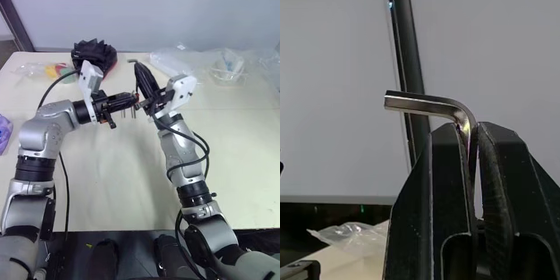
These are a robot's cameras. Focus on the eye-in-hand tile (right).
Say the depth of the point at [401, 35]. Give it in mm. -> 910 millimetres
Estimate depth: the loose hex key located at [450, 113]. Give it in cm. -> 10 centimetres
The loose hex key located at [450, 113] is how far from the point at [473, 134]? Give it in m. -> 0.01 metres
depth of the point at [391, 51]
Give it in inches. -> 37 inches
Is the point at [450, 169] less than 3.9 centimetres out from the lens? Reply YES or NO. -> NO
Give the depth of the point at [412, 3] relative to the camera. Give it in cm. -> 88 centimetres
